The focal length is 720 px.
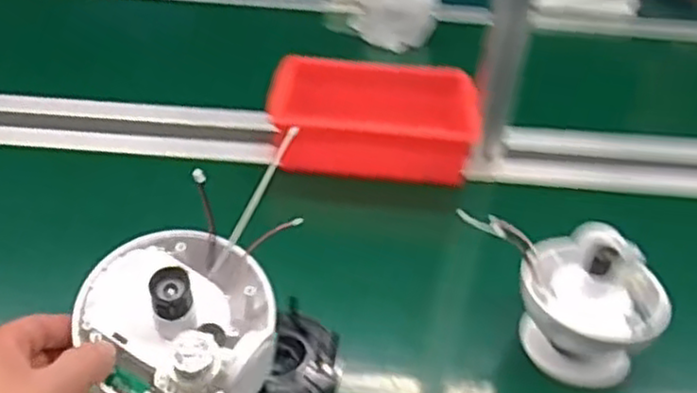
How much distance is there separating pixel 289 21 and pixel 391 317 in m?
0.614

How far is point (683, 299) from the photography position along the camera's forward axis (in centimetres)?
88.3

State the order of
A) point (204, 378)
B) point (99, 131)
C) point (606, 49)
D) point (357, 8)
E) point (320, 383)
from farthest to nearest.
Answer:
point (606, 49), point (357, 8), point (99, 131), point (320, 383), point (204, 378)

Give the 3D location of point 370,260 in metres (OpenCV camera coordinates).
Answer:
(0.032, 0.093, 1.051)

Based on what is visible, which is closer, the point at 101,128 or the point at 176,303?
the point at 176,303

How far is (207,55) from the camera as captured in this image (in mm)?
1430

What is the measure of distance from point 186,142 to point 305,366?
49.8 centimetres

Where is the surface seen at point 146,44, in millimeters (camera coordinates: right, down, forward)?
(-394, -296, 1406)

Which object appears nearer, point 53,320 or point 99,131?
point 53,320

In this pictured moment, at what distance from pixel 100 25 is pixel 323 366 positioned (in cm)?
100.1

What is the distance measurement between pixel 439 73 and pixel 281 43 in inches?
21.90

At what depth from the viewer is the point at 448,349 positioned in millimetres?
1061

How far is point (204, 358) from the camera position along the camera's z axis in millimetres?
399

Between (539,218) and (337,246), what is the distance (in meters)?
0.288

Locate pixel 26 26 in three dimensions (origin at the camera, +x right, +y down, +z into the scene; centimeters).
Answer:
(-60.1, -31.7, 134.4)

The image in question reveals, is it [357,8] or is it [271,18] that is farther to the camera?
[271,18]

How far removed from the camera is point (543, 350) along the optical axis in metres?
0.640

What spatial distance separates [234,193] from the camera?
1.009m

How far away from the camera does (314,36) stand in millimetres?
1300

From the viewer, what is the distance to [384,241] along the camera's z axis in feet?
3.392

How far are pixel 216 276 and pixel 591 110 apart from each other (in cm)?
107.6

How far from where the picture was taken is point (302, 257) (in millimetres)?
1053

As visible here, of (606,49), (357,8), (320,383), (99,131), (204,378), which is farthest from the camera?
(606,49)
